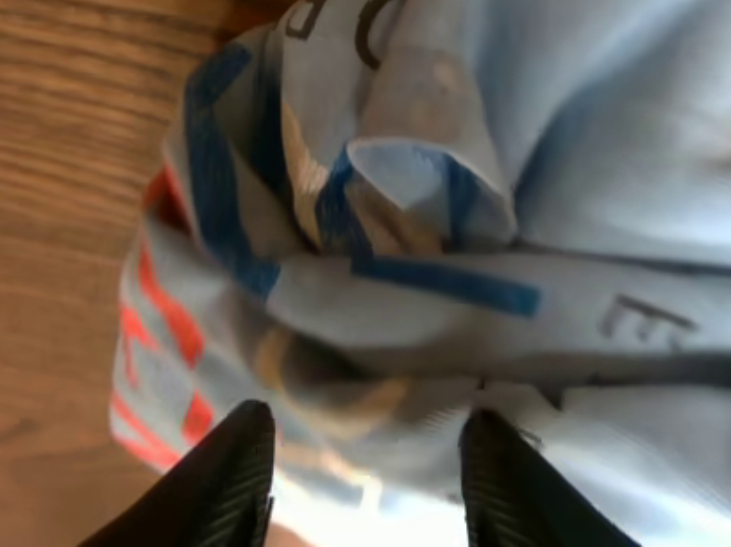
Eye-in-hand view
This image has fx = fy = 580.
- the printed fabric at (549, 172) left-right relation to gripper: right
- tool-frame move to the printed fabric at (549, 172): right: 1.2 inches, up: 1.5 inches, forward: 0.8 inches
